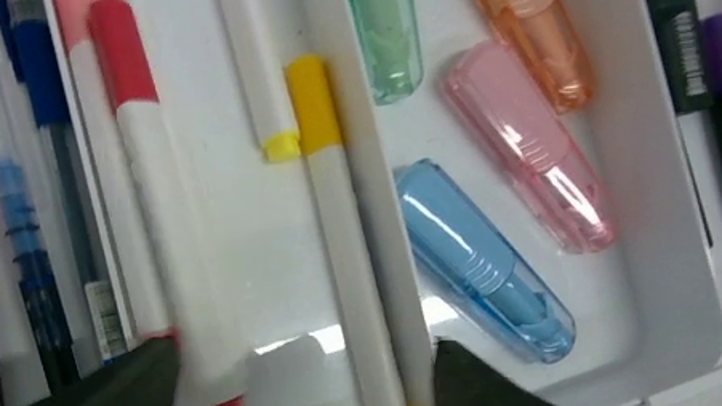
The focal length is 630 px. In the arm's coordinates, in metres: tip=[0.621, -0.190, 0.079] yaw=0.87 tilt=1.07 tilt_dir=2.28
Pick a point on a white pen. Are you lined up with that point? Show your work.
White pen: at (255, 55)
Spot straight below the gripper: (263, 361)
Gap right in the picture ≈ -0.006 m
Gap up in the picture ≈ 0.094 m
Picture right, in the arm's axes = (cos(yaw), sin(yaw)) = (cos(0.87), sin(0.87)) = (0.645, 0.764)
Picture up, in the arm's axes = (-sin(yaw), cos(yaw)) = (-0.764, 0.645)
Move = gap right × picture right + gap up × picture up = -0.006 × (0.645, 0.764) + 0.094 × (-0.764, 0.645) = (-0.076, 0.056) m
New position = tip + move = (0.621, -0.190) + (-0.076, 0.056) = (0.545, -0.134) m
Distance to move = √((-0.076)² + 0.056²) = 0.094 m
Lined up (within 0.02 m)? 0.094 ≥ 0.02, so no
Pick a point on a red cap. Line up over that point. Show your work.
Red cap: at (127, 75)
Spot straight below the gripper: (263, 361)
Gap right in the picture ≈ -0.044 m
Gap up in the picture ≈ 0.078 m
Picture right, in the arm's axes = (cos(yaw), sin(yaw)) = (cos(0.87), sin(0.87)) = (0.645, 0.764)
Picture up, in the arm's axes = (-sin(yaw), cos(yaw)) = (-0.764, 0.645)
Move = gap right × picture right + gap up × picture up = -0.044 × (0.645, 0.764) + 0.078 × (-0.764, 0.645) = (-0.088, 0.017) m
New position = tip + move = (0.621, -0.190) + (-0.088, 0.017) = (0.533, -0.173) m
Distance to move = √((-0.088)² + 0.017²) = 0.090 m
Lined up before the move (within 0.02 m)? 0.090 ≥ 0.02, so no
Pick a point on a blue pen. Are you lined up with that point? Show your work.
Blue pen: at (21, 15)
Spot straight below the gripper: (263, 361)
Gap right in the picture ≈ -0.073 m
Gap up in the picture ≈ 0.096 m
Picture right, in the arm's axes = (cos(yaw), sin(yaw)) = (cos(0.87), sin(0.87)) = (0.645, 0.764)
Picture up, in the arm's axes = (-sin(yaw), cos(yaw)) = (-0.764, 0.645)
Move = gap right × picture right + gap up × picture up = -0.073 × (0.645, 0.764) + 0.096 × (-0.764, 0.645) = (-0.120, 0.006) m
New position = tip + move = (0.621, -0.190) + (-0.120, 0.006) = (0.501, -0.184) m
Distance to move = √((-0.120)² + 0.006²) = 0.120 m
Lined up (within 0.02 m)? 0.120 ≥ 0.02, so no
